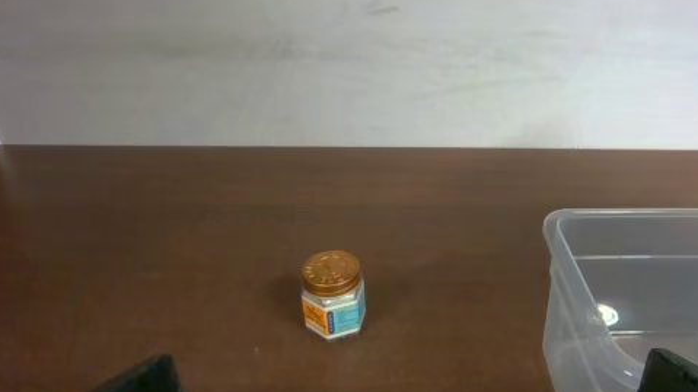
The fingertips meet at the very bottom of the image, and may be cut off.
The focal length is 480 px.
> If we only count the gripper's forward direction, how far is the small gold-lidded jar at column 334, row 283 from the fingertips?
about 19.4 centimeters
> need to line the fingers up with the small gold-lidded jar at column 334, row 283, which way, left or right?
left
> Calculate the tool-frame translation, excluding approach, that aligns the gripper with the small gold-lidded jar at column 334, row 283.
5.5 centimeters left, then 11.3 centimeters down
